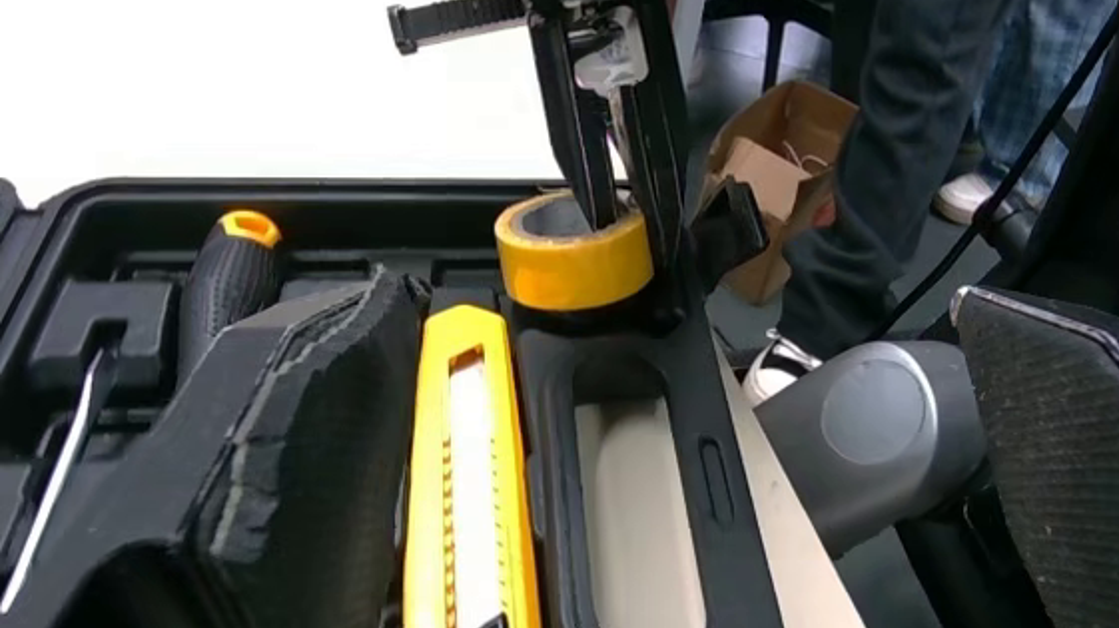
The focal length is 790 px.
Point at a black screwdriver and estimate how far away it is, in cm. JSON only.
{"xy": [236, 270], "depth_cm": 23.6}
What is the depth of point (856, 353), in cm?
41.8
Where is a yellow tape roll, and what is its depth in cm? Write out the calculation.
Location: (561, 268)
Edge pixels: (502, 264), (647, 237)
Span in pixels = sqrt((647 - 502)^2 + (264 - 237)^2) = 147 px
Physical span: about 4.3 cm
Depth = focal length * physical span / span in pixels = 790 * 4.3 / 147 = 23.1 cm
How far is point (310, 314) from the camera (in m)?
0.077
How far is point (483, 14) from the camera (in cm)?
23.2
